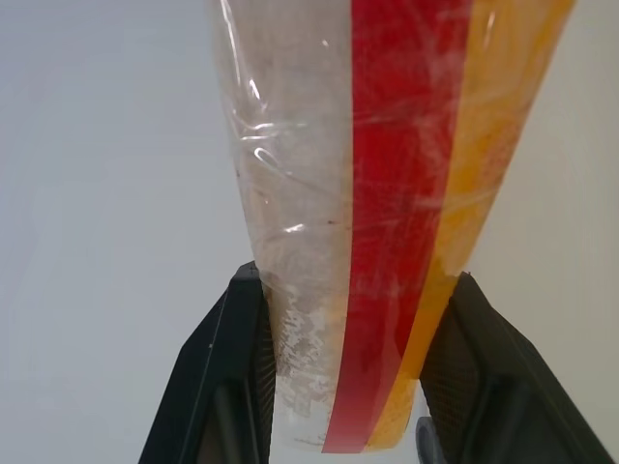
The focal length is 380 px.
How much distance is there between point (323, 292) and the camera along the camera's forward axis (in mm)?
68

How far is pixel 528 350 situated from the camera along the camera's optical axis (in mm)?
66

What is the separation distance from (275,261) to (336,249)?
1.4 cm

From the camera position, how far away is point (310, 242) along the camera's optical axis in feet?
0.22

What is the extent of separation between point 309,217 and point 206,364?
0.03m

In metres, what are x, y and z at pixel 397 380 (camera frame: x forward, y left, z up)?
(0.080, -0.018, -0.031)

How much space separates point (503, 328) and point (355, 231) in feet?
0.10

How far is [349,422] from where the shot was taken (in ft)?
0.30

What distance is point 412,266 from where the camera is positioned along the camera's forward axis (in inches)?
2.52

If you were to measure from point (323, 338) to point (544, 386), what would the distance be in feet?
0.13

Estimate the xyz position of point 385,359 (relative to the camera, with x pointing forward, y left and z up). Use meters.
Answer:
(0.075, -0.015, -0.025)

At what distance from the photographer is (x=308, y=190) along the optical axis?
65mm

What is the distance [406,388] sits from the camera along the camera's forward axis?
8.4 centimetres

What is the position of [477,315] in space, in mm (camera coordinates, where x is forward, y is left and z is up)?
(64, -28, -14)

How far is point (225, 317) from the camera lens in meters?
0.07

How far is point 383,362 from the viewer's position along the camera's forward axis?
75 millimetres

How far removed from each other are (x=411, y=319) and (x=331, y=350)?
0.056ft

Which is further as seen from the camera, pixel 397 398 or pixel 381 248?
pixel 397 398

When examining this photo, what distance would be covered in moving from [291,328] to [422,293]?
0.03 metres
